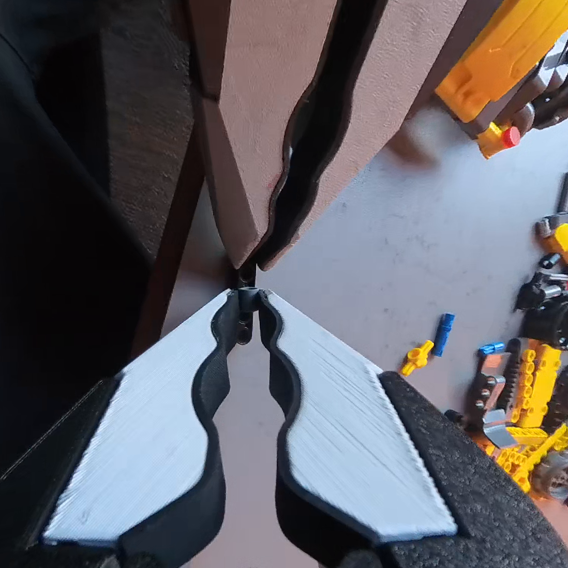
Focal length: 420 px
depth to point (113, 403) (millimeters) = 83
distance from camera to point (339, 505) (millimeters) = 64
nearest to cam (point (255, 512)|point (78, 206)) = point (255, 512)
